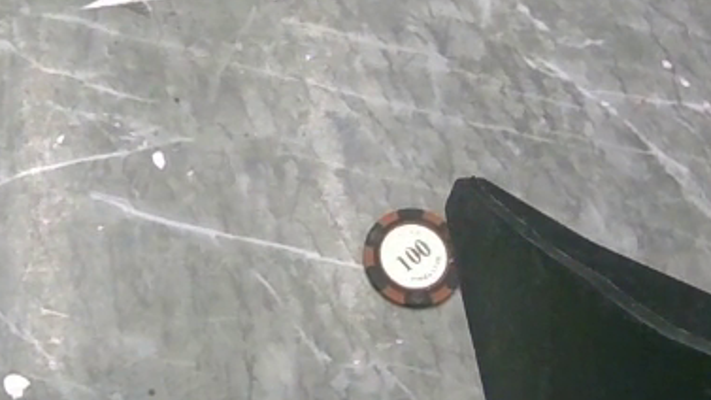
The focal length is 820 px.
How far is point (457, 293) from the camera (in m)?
0.320
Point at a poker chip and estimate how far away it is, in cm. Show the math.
Position in the image: (410, 265)
Edge pixels: (399, 211), (417, 305)
Apparent size = √((417 - 399)² + (305 - 211)²) = 96 px
Real size ≈ 3.8 cm
Depth = focal length · real size / apparent size = 820 · 3.8 / 96 = 32.5 cm
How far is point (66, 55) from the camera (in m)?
0.383
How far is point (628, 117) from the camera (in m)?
0.349
